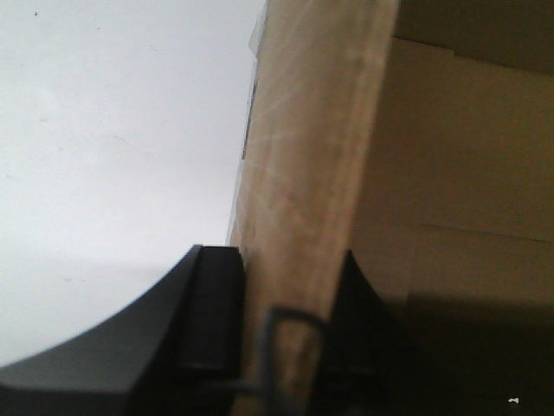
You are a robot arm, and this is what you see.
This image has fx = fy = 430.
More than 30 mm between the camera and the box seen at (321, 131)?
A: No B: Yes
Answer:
B: Yes
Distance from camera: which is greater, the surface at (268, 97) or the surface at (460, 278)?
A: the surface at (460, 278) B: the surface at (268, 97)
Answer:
A: the surface at (460, 278)
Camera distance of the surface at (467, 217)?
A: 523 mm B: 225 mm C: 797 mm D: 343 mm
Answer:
D: 343 mm
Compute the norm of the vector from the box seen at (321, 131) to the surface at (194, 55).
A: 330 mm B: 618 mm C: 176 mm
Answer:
A: 330 mm
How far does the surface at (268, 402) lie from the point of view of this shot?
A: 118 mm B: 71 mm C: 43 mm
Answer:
B: 71 mm
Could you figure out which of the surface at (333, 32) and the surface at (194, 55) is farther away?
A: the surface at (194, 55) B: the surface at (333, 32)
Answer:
A: the surface at (194, 55)
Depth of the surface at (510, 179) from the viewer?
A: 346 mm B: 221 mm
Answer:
A: 346 mm
